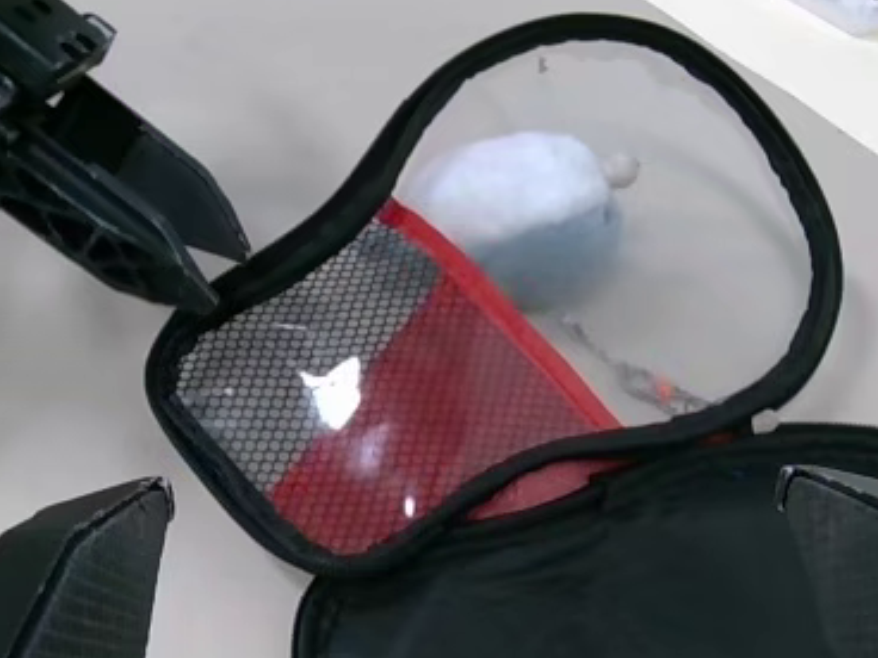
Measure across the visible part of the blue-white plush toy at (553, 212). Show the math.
True span: about 7.2 cm
Edge pixels: (475, 142), (612, 265)
Span in the image = sqrt((612 - 475)^2 + (265 - 142)^2) = 184 px
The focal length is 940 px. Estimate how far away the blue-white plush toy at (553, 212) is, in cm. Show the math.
Depth = focal length * true span / span in the image = 940 * 7.2 / 184 = 36.8 cm
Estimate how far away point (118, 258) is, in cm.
26.7
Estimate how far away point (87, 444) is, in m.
0.30
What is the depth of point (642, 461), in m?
0.28
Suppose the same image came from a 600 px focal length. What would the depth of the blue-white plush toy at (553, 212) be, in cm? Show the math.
Depth = focal length * true span / span in the image = 600 * 7.2 / 184 = 23.5 cm
